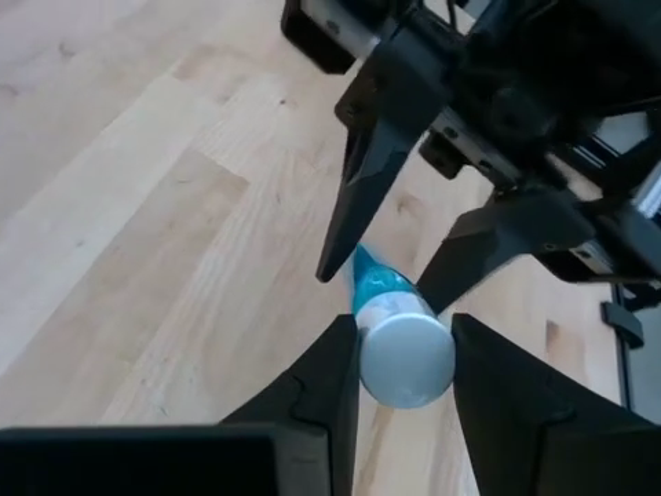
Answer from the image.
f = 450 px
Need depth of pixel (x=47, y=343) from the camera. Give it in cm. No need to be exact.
23cm
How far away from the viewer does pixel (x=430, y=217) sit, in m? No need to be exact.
0.39m
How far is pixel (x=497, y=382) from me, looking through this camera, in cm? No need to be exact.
7cm
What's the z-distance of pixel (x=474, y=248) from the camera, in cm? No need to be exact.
16cm
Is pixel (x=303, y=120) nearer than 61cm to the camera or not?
Yes
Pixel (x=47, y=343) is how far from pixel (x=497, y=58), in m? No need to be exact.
0.24m
